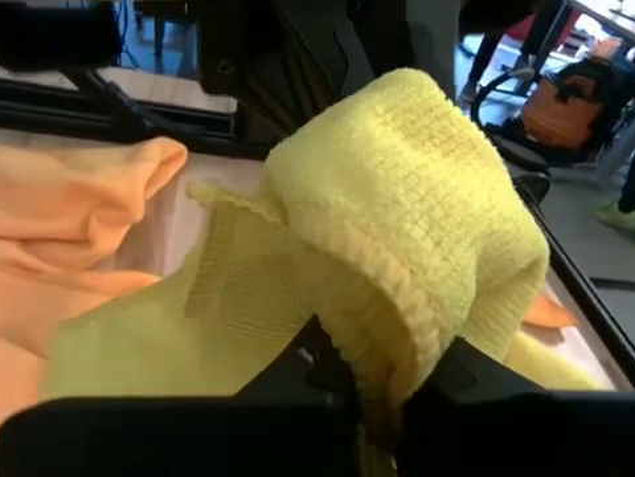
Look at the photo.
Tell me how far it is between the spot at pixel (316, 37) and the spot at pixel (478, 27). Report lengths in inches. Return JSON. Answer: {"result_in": 4.3}
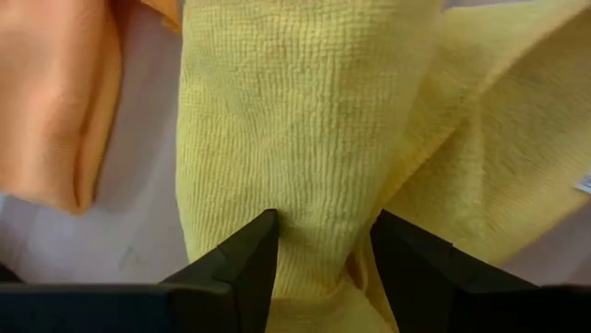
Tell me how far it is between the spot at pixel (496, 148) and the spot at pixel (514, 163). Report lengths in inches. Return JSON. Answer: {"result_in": 0.4}
